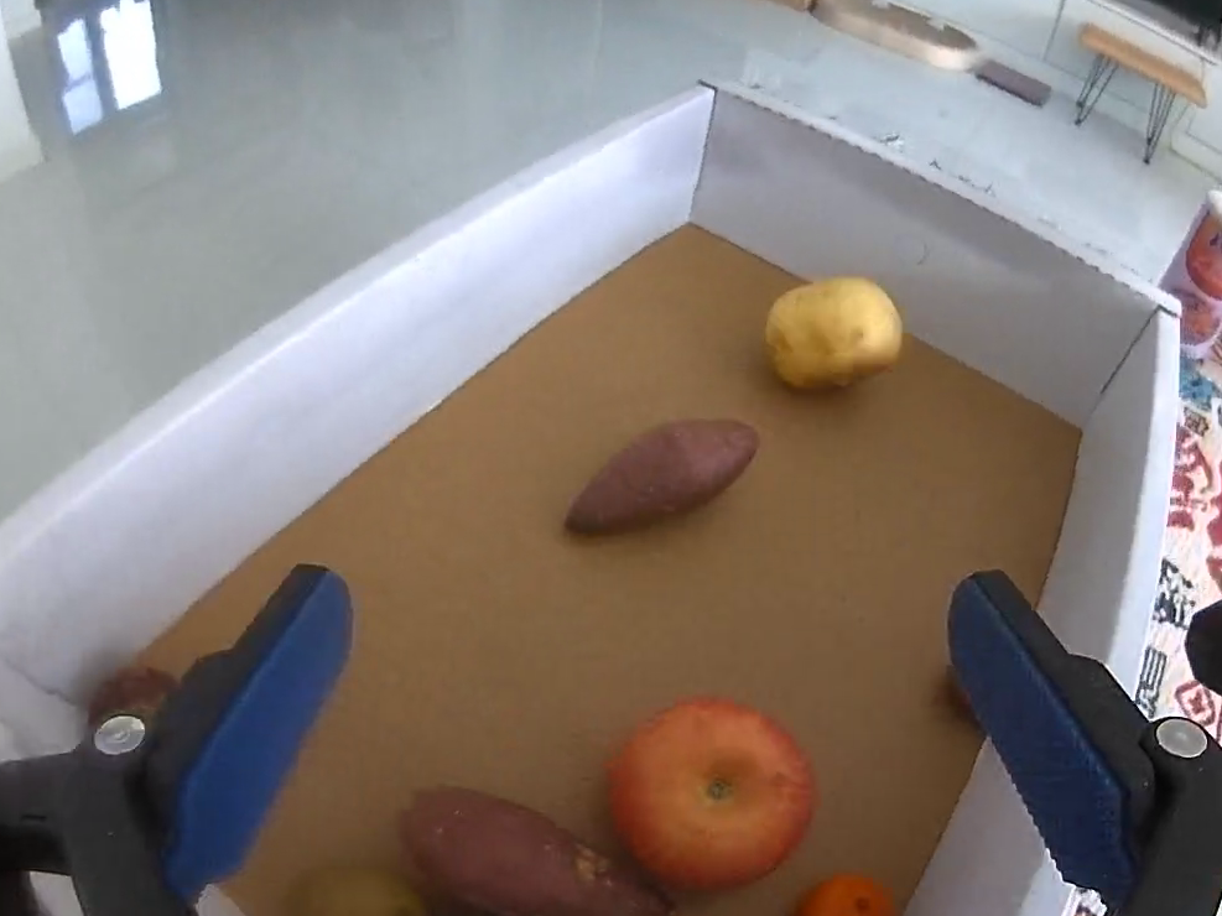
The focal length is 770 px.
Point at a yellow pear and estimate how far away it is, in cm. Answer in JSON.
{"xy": [832, 332], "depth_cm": 36.7}
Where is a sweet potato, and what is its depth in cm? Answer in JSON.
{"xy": [663, 477], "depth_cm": 30.7}
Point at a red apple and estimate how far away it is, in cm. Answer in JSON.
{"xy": [712, 792], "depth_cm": 19.8}
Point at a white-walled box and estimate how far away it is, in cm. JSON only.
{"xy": [310, 394], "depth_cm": 26.9}
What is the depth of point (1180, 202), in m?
1.936
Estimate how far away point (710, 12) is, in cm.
240.6
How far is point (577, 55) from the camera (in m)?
2.023
